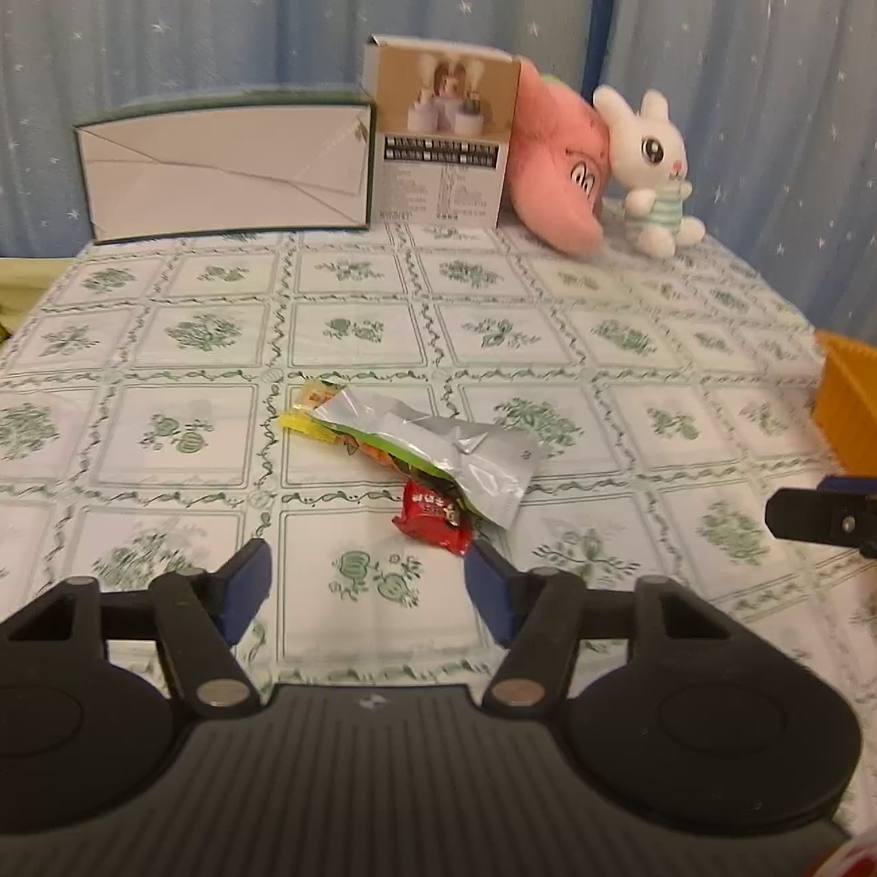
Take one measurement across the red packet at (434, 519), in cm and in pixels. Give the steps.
True size ≈ 2.3 cm
Edges: (423, 543), (445, 498)
Apparent size = √((445 - 423)² + (543 - 498)²) = 50 px
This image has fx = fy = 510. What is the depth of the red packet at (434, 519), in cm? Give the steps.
Distance = focal length · true size / apparent size = 510 · 2.3 / 50 = 23.5 cm
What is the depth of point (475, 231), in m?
0.481
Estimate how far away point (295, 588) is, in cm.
20.7
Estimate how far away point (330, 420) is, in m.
0.254
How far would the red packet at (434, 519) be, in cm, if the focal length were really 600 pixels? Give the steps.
Distance = focal length · true size / apparent size = 600 · 2.3 / 50 = 27.6 cm
